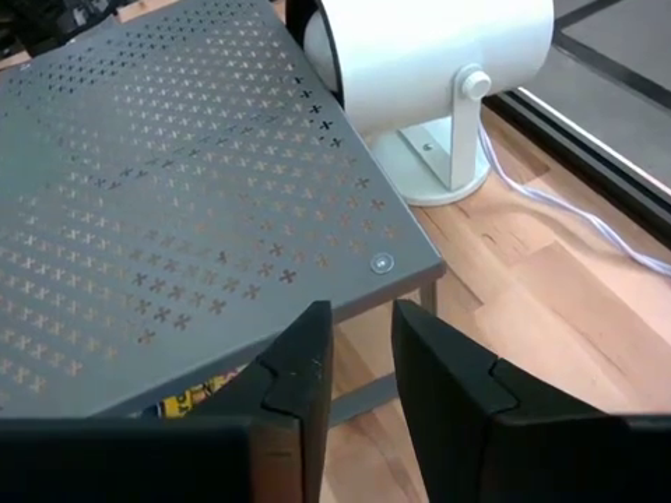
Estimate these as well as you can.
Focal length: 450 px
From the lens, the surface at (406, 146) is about 396 millimeters away.
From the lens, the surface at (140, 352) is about 181 millimeters away.
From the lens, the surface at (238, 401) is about 61 millimeters away.
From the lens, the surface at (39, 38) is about 534 millimeters away.
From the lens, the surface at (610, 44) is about 1760 millimeters away.
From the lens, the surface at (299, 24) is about 300 millimeters away.
